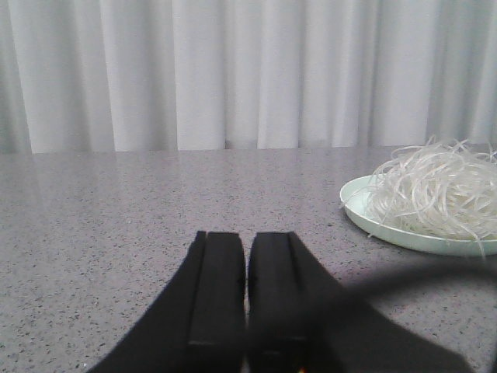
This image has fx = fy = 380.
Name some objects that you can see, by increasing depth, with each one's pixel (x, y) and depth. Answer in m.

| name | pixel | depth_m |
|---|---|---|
| light green plate | [355, 205] | 0.427 |
| white curtain | [98, 75] | 0.715 |

